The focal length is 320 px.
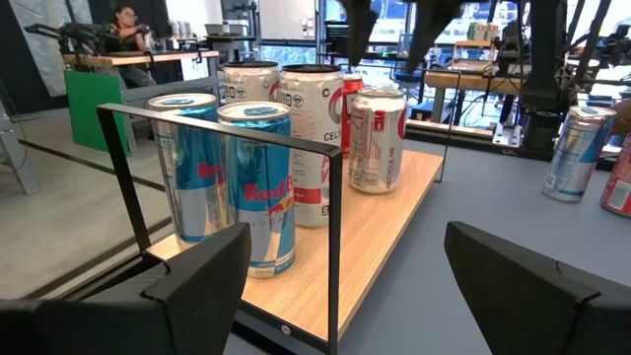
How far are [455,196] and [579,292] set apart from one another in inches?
18.64

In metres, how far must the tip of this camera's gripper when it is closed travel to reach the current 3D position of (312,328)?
0.138

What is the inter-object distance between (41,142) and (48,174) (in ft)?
3.287

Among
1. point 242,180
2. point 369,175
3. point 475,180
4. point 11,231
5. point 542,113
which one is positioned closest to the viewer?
point 242,180

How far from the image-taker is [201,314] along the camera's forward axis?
7.2 centimetres

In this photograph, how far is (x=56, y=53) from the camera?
3805 mm

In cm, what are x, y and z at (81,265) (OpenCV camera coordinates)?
(-125.3, 44.5, 166.9)

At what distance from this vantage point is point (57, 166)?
2958mm

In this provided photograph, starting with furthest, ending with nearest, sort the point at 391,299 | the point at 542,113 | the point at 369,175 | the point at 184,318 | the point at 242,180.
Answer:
1. the point at 542,113
2. the point at 369,175
3. the point at 391,299
4. the point at 242,180
5. the point at 184,318

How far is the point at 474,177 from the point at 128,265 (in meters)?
0.543

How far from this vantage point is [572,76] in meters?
0.569

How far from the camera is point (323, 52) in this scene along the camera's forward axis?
4301 mm

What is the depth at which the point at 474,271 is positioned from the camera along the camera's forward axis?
8.9 centimetres

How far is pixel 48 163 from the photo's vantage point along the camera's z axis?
9.933ft

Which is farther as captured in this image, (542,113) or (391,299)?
(542,113)

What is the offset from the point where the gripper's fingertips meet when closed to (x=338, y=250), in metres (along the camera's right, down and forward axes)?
(0.001, 0.020, 0.068)

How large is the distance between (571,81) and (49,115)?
209.66 inches

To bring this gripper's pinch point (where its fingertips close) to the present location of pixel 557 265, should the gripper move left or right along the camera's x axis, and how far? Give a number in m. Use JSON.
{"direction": "right", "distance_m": 0.044}

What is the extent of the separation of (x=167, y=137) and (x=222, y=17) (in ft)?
17.185

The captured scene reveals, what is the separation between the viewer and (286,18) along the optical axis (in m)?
4.385

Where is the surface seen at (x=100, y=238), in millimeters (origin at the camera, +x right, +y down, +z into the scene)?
(-1321, 343, 1913)

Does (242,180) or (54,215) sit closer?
(242,180)

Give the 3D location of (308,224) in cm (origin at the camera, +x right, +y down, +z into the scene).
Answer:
(-1.1, 4.4, 32.6)

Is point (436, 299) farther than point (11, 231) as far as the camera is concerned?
No

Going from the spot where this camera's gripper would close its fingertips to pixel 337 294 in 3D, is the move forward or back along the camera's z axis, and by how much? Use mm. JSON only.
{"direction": "forward", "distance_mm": 84}

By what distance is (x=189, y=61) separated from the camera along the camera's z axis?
3.828m

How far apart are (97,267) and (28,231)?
759 mm
